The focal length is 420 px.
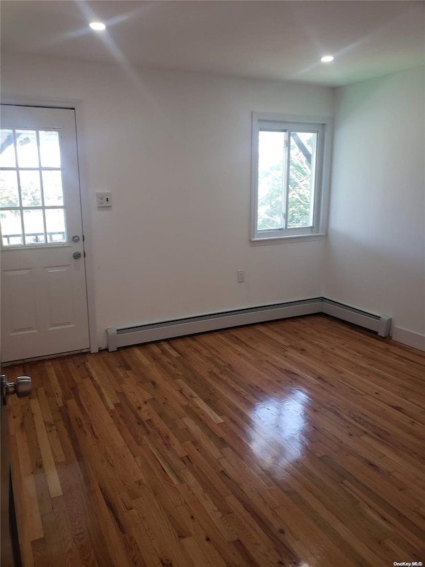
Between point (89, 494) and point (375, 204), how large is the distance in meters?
3.49

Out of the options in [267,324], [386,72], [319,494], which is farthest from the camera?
[267,324]

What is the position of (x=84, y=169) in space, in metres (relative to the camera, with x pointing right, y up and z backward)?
(-1.05, 0.94, -3.49)

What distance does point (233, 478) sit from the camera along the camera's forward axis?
2182 mm

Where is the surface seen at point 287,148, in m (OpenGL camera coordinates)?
(0.77, 1.40, -4.41)

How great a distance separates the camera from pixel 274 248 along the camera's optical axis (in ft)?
14.8

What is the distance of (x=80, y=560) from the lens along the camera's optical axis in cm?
172

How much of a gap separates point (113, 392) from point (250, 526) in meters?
1.51

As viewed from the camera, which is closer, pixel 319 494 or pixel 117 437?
pixel 319 494

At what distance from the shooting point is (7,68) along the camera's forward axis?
312cm

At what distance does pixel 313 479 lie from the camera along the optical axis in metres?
2.17

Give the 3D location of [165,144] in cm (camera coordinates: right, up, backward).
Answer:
(-42, 123, -376)

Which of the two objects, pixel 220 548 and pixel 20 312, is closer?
pixel 220 548

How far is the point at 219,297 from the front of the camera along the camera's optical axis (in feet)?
14.1

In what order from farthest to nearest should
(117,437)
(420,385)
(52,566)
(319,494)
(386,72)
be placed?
1. (386,72)
2. (420,385)
3. (117,437)
4. (319,494)
5. (52,566)

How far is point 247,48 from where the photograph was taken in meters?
2.99

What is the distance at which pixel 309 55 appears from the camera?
3.19 m

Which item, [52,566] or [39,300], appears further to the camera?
[39,300]

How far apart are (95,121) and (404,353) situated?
3291mm

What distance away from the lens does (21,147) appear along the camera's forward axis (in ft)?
10.7

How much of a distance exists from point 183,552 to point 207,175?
10.2ft

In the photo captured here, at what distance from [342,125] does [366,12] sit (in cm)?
212

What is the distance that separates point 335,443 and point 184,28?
8.64 feet
